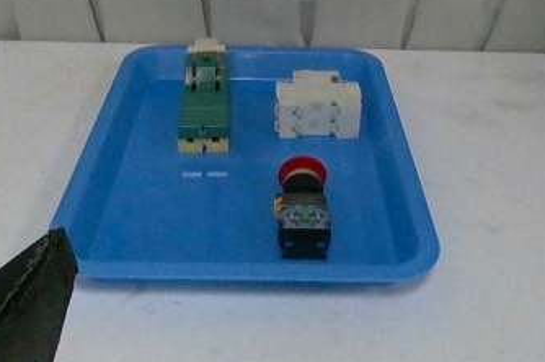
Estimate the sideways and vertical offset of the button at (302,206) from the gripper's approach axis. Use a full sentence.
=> To center the button at (302,206) on the tool axis, the gripper moves 1.6 cm right and 22.6 cm down.
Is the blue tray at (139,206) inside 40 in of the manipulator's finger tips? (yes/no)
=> Yes.
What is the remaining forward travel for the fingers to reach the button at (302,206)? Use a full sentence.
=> Only counting the approach direction, the button at (302,206) is forward of the fingertip plane by 28.7 cm.
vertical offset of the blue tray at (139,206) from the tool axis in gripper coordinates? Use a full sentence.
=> For the arm to point straight at the blue tray at (139,206), its up/down shift in gripper coordinates is 25.7 cm down.
